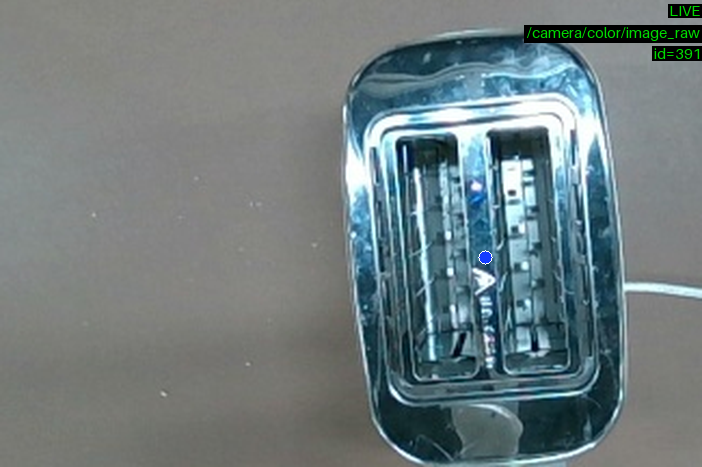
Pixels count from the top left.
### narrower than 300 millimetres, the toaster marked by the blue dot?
yep

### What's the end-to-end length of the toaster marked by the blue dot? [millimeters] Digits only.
248

